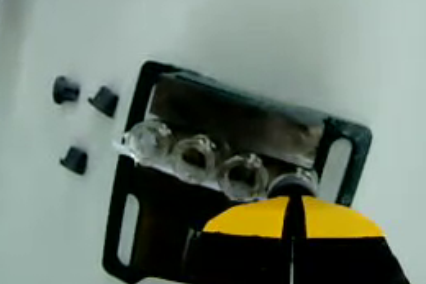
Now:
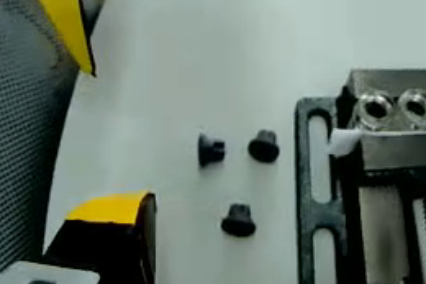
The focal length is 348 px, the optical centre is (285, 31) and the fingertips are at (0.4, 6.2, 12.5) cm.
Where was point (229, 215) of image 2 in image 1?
[66, 156]
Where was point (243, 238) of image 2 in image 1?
[77, 176]
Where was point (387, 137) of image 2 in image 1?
[155, 169]
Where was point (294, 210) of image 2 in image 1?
[115, 167]
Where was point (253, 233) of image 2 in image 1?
[83, 174]
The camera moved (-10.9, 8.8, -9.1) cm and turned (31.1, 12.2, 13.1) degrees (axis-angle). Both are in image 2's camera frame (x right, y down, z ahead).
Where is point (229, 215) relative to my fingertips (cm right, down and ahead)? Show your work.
Match in image 1: (66, 156)
Lens distortion: too large to triangulate
Depth by eye ≈ 16.8 cm
Right of the camera ≈ -3.0 cm
Down from the camera ≈ 9.9 cm
Offset = (right, down, depth) - fingertips = (-3.0, 9.9, 16.8) - (0.4, 6.2, 12.5) = (-3.4, 3.7, 4.3) cm
Between the fingers? no
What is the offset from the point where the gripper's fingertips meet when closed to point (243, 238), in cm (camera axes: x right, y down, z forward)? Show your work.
Match in image 1: (77, 176)
Lens distortion: too large to triangulate
Depth by eye ≈ 16.7 cm
Right of the camera ≈ -2.3 cm
Down from the camera ≈ 11.4 cm
Offset = (right, down, depth) - fingertips = (-2.3, 11.4, 16.7) - (0.4, 6.2, 12.5) = (-2.7, 5.2, 4.2) cm
Between the fingers? no
